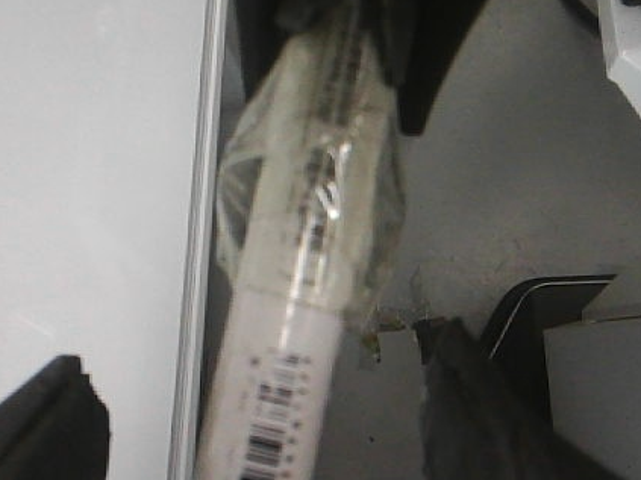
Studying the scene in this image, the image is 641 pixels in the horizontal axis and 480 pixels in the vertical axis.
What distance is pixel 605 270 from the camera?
1088 millimetres

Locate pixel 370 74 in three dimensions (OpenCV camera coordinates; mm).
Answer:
(7, -22, 100)

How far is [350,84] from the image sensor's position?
0.098 metres

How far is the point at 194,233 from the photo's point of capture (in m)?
0.444

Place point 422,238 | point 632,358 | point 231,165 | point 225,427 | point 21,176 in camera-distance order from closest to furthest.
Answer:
point 225,427, point 231,165, point 21,176, point 632,358, point 422,238

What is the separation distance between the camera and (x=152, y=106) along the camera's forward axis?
43.6cm

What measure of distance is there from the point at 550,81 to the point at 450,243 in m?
0.301

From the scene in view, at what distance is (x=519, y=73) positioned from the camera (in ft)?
3.893

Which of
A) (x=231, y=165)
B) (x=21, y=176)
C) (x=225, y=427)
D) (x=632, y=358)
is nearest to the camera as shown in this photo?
(x=225, y=427)

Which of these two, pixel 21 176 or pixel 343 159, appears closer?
pixel 343 159

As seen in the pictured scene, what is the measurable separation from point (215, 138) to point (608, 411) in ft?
1.567

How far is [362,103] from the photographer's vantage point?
0.323 ft

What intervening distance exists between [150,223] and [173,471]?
14.0 centimetres

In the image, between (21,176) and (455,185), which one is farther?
(455,185)

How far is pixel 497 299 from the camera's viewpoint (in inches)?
42.87

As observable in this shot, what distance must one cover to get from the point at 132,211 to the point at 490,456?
347 mm

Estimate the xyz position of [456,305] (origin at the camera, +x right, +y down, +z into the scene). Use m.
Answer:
(0.196, 0.094, 1.094)

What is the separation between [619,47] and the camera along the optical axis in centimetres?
42.0

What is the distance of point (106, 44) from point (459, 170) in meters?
0.808

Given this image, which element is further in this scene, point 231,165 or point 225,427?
point 231,165

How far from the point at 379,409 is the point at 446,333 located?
978 millimetres

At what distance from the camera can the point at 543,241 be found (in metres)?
1.107

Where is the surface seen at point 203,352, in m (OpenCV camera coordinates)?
(-0.071, 0.068, 0.446)
